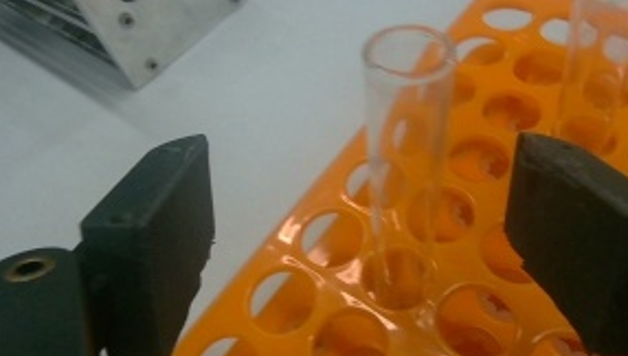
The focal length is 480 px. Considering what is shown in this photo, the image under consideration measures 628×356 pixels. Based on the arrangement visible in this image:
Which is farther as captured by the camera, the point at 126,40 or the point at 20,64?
the point at 20,64

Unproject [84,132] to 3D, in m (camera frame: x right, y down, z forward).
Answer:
(-0.127, -0.025, 0.268)

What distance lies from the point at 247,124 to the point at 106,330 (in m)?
0.178

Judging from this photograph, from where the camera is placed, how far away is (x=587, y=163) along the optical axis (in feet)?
0.264

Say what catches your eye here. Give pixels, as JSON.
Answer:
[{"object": "clear test tube", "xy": [407, 148]}]

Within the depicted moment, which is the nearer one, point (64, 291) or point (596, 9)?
point (64, 291)

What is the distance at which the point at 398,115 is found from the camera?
81 mm

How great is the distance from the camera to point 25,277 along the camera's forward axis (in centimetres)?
6.7

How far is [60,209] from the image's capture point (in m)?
0.236

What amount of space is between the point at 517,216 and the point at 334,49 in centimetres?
19.3

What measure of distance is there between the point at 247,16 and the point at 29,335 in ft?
0.899

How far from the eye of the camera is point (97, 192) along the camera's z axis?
238 mm

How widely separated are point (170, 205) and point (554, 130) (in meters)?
0.116

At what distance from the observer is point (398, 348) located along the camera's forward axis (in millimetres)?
115

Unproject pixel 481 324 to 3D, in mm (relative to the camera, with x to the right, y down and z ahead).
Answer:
(41, 36, 115)

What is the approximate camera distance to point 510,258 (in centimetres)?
12.4

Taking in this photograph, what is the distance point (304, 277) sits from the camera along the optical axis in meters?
0.132

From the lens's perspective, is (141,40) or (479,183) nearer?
(479,183)
